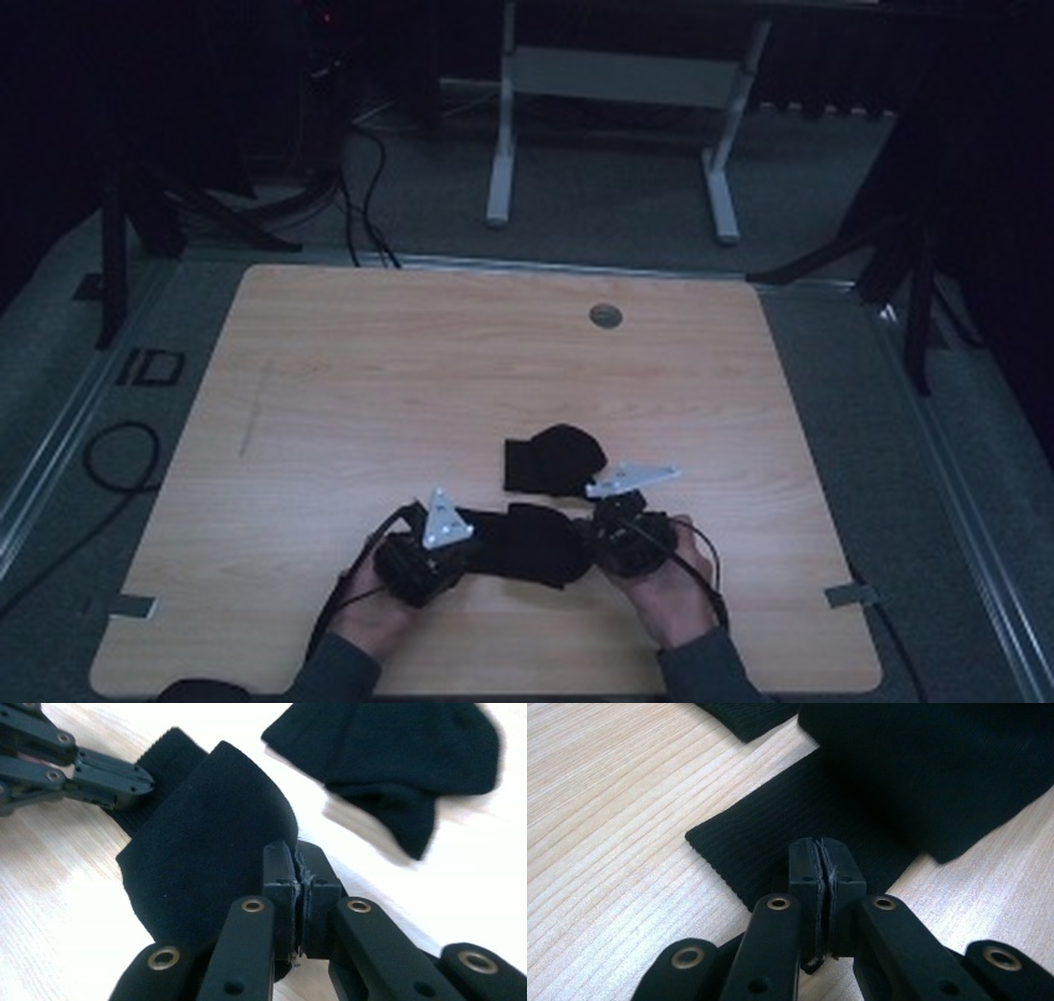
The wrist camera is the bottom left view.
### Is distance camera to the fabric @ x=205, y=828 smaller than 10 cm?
No.

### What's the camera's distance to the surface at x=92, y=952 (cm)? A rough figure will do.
Approximately 15 cm.

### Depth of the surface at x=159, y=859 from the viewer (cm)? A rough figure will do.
Approximately 15 cm.

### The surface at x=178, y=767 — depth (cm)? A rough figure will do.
Approximately 18 cm.

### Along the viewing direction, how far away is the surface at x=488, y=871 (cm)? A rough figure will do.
Approximately 14 cm.

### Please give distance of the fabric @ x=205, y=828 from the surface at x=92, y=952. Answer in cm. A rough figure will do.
Approximately 9 cm.

